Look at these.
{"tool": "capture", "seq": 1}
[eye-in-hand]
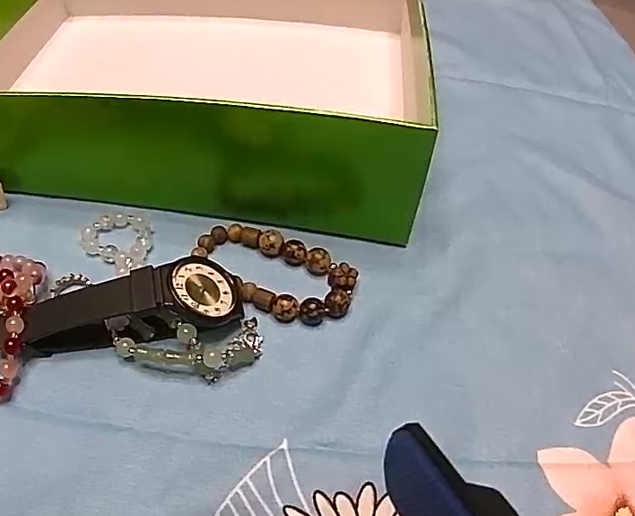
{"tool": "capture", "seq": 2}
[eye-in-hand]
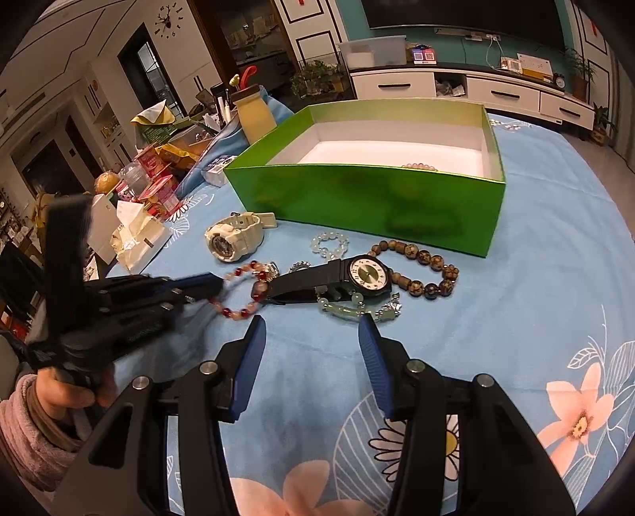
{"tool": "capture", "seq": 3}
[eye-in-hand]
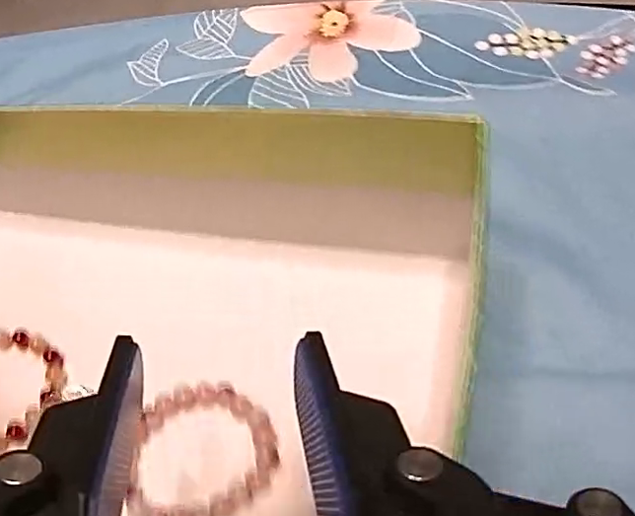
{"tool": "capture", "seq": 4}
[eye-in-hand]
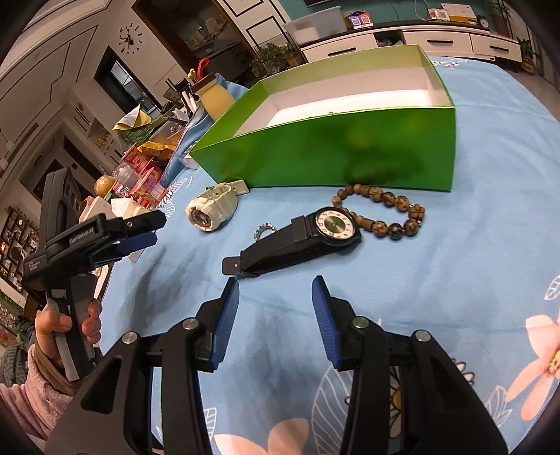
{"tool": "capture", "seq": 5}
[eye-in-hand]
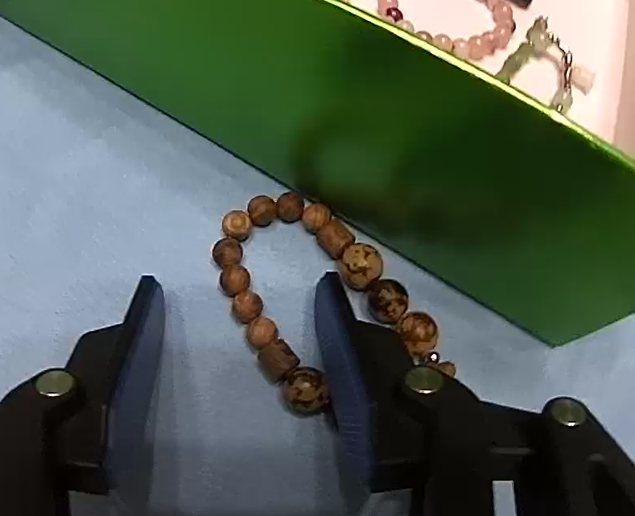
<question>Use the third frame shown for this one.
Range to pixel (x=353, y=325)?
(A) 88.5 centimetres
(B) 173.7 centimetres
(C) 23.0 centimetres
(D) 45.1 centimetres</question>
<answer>C</answer>
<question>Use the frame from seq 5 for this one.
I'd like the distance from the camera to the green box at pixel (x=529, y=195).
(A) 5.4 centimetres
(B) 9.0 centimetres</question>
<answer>B</answer>
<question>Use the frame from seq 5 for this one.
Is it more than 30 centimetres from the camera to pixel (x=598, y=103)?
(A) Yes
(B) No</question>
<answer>B</answer>
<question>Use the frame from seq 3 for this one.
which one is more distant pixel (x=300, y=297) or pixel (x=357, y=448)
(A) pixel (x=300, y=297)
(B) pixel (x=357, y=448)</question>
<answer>A</answer>
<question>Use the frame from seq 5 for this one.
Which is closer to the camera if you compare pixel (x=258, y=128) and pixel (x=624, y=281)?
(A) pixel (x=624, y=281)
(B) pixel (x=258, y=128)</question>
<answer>A</answer>
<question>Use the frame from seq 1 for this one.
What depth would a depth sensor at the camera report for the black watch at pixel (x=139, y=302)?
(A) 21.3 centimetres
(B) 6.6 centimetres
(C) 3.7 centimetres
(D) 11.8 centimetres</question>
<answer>A</answer>
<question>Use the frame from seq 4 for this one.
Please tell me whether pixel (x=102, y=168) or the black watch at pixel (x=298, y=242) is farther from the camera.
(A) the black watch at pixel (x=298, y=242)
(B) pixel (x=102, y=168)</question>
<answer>B</answer>
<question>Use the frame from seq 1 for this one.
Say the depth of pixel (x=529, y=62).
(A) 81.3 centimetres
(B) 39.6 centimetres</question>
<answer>B</answer>
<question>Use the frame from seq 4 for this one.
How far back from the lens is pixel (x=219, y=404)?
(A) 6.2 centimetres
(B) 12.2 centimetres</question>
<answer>B</answer>
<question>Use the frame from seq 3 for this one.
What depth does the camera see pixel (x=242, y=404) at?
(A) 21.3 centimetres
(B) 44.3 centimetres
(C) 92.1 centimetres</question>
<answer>A</answer>
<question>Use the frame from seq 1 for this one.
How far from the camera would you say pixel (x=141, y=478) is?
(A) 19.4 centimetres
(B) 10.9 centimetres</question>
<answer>A</answer>
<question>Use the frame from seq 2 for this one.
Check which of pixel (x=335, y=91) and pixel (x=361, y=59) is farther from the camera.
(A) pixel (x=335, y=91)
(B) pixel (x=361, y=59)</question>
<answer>A</answer>
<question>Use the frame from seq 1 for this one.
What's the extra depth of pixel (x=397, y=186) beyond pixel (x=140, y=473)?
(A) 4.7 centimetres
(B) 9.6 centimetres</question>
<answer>A</answer>
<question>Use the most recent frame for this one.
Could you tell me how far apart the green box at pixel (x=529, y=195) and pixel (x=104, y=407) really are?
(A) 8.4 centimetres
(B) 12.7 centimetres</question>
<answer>A</answer>
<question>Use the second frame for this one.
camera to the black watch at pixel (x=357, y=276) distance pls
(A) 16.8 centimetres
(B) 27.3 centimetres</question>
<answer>A</answer>
